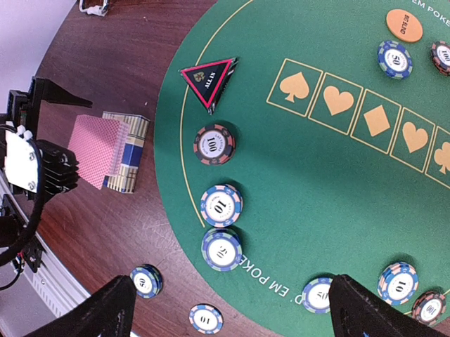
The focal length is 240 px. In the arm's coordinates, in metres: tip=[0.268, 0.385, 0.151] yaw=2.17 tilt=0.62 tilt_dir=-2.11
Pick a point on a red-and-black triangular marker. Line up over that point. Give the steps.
Red-and-black triangular marker: pixel (207, 80)
Where the gripper would land: (272, 241)
Error right in the picture ≈ -0.058 m
Error up in the picture ≈ 0.167 m
Picture right, in the arm's axes = (cos(yaw), sin(yaw)) = (cos(2.17), sin(2.17)) = (-0.564, 0.826)
Picture up, in the arm's axes = (-sin(yaw), cos(yaw)) = (-0.826, -0.564)
Move = error right · picture right + error up · picture up = -0.058 · (-0.564, 0.826) + 0.167 · (-0.826, -0.564) = (-0.105, -0.142) m
New position = tip + move = (0.268, 0.385) + (-0.105, -0.142) = (0.163, 0.243) m
Length of the move = √((-0.105)² + (-0.142)²) = 0.177 m
Lined up already (within 0.02 m)? 0.177 ≥ 0.02, so no
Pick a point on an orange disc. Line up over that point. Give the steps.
Orange disc: pixel (403, 24)
Where the gripper would land: (272, 241)
Error right in the picture ≈ 0.180 m
Error up in the picture ≈ 0.230 m
Picture right, in the arm's axes = (cos(yaw), sin(yaw)) = (cos(2.17), sin(2.17)) = (-0.564, 0.826)
Picture up, in the arm's axes = (-sin(yaw), cos(yaw)) = (-0.826, -0.564)
Move = error right · picture right + error up · picture up = 0.180 · (-0.564, 0.826) + 0.230 · (-0.826, -0.564) = (-0.291, 0.019) m
New position = tip + move = (0.268, 0.385) + (-0.291, 0.019) = (-0.023, 0.404) m
Length of the move = √((-0.291)² + 0.019²) = 0.292 m
Lined up already (within 0.02 m)? 0.292 ≥ 0.02, so no
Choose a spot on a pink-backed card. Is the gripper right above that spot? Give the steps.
Pink-backed card: pixel (97, 140)
Where the gripper would land: (272, 241)
Error right in the picture ≈ -0.189 m
Error up in the picture ≈ 0.110 m
Picture right, in the arm's axes = (cos(yaw), sin(yaw)) = (cos(2.17), sin(2.17)) = (-0.564, 0.826)
Picture up, in the arm's axes = (-sin(yaw), cos(yaw)) = (-0.826, -0.564)
Move = error right · picture right + error up · picture up = -0.189 · (-0.564, 0.826) + 0.110 · (-0.826, -0.564) = (0.016, -0.218) m
New position = tip + move = (0.268, 0.385) + (0.016, -0.218) = (0.284, 0.167) m
Length of the move = √(0.016² + (-0.218)²) = 0.219 m
Lined up (within 0.02 m)? 0.219 ≥ 0.02, so no
